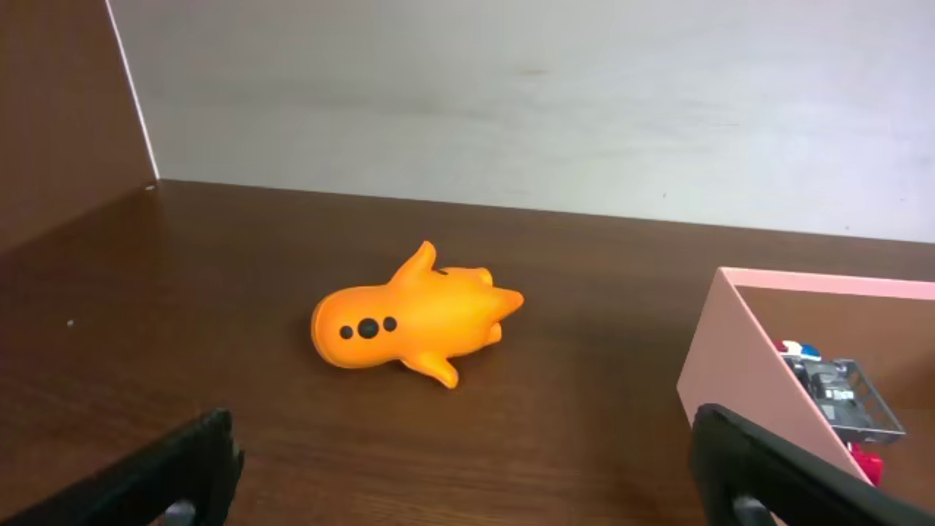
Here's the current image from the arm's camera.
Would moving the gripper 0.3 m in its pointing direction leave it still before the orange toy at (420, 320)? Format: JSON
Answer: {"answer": false}
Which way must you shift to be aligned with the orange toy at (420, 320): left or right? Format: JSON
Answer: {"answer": "left"}
